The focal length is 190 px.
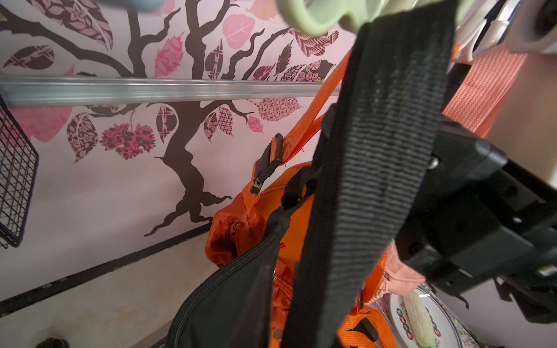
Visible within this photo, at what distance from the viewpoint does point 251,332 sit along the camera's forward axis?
0.060 m

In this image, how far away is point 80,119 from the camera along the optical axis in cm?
31.8

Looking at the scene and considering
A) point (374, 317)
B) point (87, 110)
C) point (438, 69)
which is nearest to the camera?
point (438, 69)

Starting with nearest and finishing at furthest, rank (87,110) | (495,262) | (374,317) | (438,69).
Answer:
(438,69) < (495,262) < (87,110) < (374,317)

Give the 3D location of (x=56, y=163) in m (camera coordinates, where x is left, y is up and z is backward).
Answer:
(0.386, 0.005, -0.334)

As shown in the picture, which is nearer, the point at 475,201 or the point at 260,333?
the point at 260,333

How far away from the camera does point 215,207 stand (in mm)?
648

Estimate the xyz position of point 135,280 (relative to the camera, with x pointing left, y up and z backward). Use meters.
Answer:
(0.352, -0.257, -0.470)

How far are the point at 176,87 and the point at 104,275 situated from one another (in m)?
0.456

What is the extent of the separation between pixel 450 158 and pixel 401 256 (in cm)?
6.0

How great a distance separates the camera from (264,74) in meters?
0.459

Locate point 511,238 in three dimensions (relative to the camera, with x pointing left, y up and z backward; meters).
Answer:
(-0.107, -0.031, -0.090)

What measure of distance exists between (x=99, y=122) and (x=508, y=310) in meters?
1.100

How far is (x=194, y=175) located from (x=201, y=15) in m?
0.345

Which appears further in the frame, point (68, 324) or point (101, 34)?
point (68, 324)

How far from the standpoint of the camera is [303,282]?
0.198 ft

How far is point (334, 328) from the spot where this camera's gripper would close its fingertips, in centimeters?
4.5

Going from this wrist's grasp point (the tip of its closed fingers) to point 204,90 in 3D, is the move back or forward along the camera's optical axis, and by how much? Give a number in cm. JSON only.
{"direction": "forward", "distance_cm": 27.8}

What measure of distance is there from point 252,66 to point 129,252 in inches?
22.14

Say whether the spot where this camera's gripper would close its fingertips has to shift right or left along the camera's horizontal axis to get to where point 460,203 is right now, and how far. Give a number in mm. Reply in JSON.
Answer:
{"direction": "right", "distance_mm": 100}

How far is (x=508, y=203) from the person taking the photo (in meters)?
0.095

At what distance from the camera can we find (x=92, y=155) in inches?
14.10

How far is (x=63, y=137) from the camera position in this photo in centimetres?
31.9

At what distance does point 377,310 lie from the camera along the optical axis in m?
0.520

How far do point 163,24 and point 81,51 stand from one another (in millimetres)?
115

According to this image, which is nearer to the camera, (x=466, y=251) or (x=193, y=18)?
(x=466, y=251)

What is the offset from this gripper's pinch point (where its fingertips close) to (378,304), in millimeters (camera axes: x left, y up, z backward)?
(-289, -331, -482)
